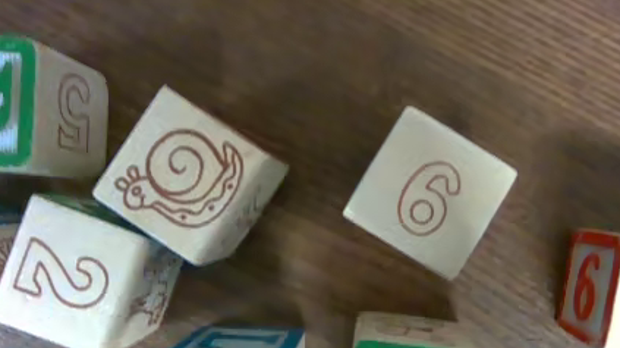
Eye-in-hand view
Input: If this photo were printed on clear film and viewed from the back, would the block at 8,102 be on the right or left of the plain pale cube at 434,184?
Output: Right.
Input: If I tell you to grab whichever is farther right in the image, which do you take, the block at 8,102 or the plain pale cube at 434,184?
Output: The plain pale cube.
